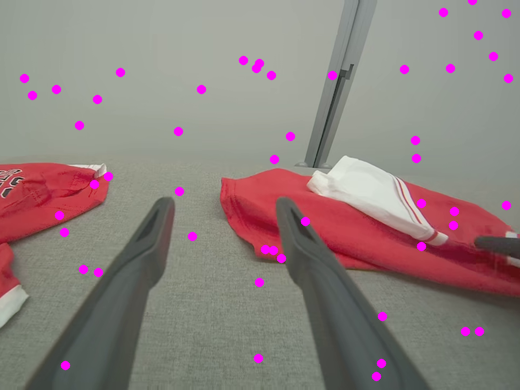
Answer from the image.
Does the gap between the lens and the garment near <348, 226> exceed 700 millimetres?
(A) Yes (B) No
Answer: (B)
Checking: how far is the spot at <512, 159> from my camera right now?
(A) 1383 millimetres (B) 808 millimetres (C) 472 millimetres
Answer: (B)
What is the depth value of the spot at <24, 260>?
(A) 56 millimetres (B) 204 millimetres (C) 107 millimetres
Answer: (B)
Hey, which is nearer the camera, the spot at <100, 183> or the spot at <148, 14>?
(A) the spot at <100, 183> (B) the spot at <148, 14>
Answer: (A)
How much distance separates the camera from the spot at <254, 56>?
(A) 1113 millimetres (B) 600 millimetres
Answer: (B)
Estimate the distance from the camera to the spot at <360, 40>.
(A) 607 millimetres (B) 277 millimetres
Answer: (A)
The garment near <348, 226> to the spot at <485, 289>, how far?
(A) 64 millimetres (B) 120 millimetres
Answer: (B)
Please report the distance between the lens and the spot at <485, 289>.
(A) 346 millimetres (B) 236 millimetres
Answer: (B)
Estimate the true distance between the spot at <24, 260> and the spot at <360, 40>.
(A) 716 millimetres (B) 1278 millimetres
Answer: (A)
